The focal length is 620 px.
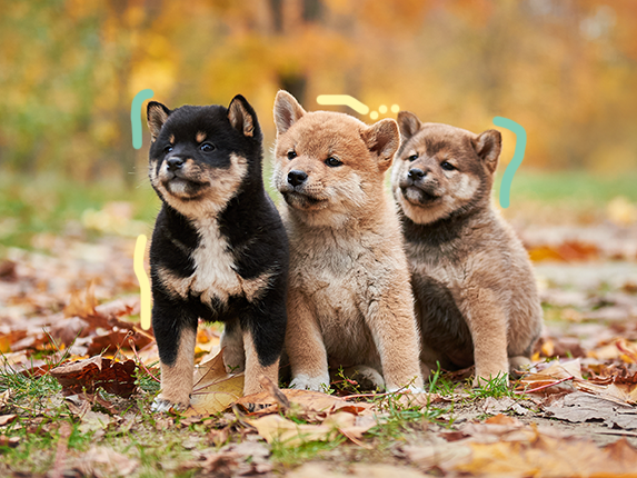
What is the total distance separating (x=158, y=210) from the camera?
3.42m

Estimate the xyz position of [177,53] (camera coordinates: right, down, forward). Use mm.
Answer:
(-3918, -5138, 17208)

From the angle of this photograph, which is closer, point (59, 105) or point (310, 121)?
point (310, 121)

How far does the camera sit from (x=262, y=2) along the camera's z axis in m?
13.0

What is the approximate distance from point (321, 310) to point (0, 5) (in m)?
16.1

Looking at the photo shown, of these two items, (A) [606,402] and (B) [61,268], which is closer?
(A) [606,402]

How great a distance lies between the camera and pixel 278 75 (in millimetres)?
11787

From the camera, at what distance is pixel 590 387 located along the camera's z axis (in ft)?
11.3

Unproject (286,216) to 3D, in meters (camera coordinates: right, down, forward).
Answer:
(-0.19, -0.13, 3.65)

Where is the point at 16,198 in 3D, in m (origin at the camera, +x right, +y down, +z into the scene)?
(-5.75, -0.77, 11.78)

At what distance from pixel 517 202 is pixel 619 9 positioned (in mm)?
7050

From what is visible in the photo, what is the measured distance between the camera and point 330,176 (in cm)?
335

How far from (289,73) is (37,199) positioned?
18.4ft

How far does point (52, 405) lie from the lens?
308cm

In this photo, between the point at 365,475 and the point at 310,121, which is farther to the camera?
the point at 310,121

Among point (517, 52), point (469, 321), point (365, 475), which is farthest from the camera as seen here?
point (517, 52)

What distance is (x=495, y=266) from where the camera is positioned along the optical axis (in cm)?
377

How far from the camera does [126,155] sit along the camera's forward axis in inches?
672

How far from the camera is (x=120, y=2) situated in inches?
620

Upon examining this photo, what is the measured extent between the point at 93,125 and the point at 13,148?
9.53ft

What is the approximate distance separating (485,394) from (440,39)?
3297cm

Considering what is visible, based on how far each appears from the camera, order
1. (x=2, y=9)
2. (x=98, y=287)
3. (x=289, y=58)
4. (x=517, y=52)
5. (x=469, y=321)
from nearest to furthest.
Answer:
(x=469, y=321) < (x=98, y=287) < (x=289, y=58) < (x=2, y=9) < (x=517, y=52)

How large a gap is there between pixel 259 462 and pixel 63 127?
706 inches
